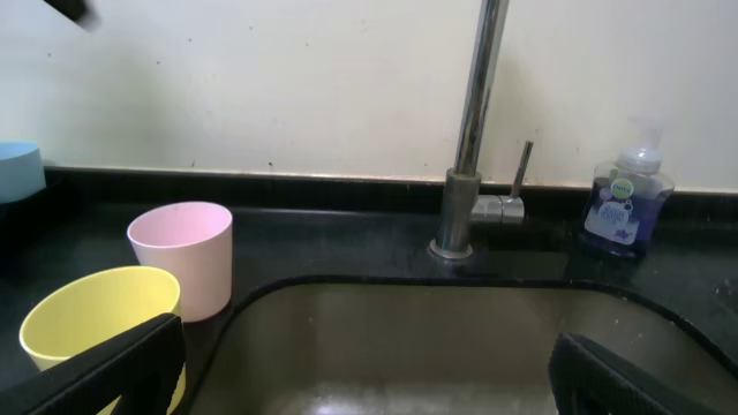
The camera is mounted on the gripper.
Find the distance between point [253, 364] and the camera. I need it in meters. 0.262 meters
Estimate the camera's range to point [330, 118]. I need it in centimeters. 41.1 centimeters
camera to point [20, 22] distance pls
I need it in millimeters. 378 millimeters
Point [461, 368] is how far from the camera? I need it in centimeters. 26.4 centimeters
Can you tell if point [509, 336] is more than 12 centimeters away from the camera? yep
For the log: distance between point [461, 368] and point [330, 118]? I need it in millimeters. 280 millimeters
